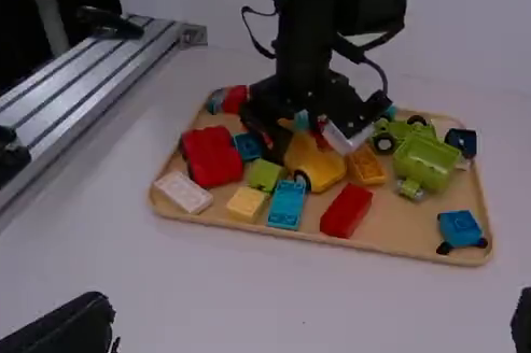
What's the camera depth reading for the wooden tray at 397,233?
approx. 45.7 cm

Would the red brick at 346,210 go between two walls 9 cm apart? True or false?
true

